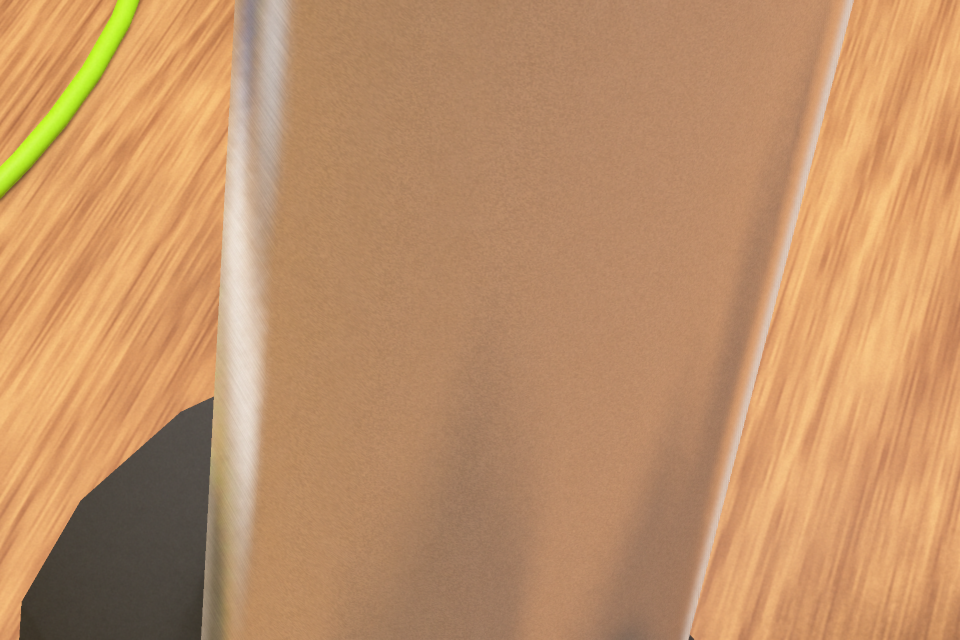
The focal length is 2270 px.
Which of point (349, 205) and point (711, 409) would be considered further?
point (711, 409)

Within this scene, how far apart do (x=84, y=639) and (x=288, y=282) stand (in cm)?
11.4

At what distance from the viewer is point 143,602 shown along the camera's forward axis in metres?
0.364

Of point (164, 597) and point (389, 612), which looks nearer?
point (389, 612)

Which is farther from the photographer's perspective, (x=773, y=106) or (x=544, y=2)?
(x=773, y=106)

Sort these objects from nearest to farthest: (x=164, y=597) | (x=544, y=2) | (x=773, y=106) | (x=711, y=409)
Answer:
(x=544, y=2) < (x=773, y=106) < (x=711, y=409) < (x=164, y=597)

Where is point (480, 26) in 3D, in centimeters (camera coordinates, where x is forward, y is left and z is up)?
(24.6, 0.0, 3.2)

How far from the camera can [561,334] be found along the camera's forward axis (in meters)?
0.273

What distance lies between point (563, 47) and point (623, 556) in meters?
0.086

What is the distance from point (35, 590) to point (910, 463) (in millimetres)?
253

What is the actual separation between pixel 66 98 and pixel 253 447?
0.368 meters

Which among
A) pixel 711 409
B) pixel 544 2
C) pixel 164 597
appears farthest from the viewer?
pixel 164 597

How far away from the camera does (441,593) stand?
30.2 centimetres

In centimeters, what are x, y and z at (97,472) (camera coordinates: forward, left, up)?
(56.0, 9.4, -3.8)

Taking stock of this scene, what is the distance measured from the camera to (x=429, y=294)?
27.0 cm

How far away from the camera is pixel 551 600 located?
30.5 centimetres

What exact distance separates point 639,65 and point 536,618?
90mm

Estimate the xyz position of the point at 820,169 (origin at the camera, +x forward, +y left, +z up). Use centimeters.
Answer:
(63.7, -9.6, 4.2)

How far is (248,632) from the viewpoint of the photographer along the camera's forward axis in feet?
1.071

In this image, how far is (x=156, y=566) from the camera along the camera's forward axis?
0.365 metres

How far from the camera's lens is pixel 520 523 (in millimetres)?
293

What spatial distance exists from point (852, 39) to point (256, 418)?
1.357 feet

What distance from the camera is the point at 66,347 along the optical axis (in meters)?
0.591
